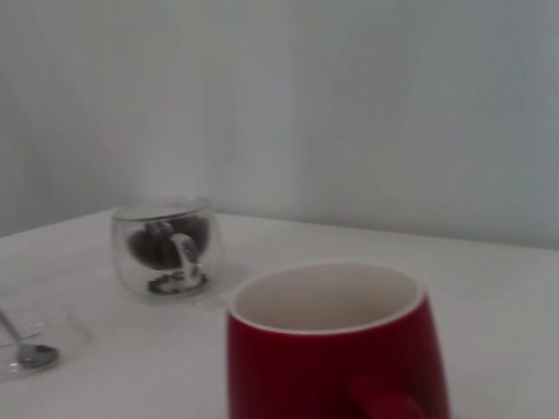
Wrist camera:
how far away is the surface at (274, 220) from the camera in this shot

Looks like 0.734 m.

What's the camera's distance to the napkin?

I don't see the napkin anywhere in the frame.

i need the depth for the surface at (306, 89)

Roughly 0.661 m from the viewpoint.

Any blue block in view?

no

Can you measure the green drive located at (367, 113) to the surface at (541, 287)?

There isn't a green drive in this view.

